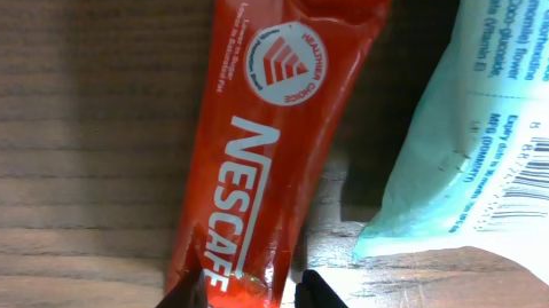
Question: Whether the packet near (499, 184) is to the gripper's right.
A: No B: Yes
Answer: B: Yes

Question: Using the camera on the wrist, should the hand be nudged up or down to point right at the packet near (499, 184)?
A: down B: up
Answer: B: up

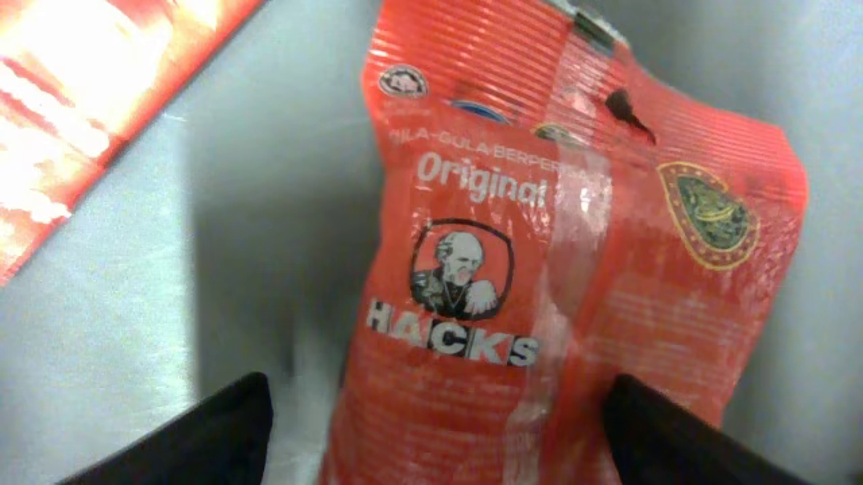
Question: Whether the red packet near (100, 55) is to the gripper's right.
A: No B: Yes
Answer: A: No

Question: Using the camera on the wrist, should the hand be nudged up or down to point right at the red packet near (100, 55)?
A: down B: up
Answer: B: up

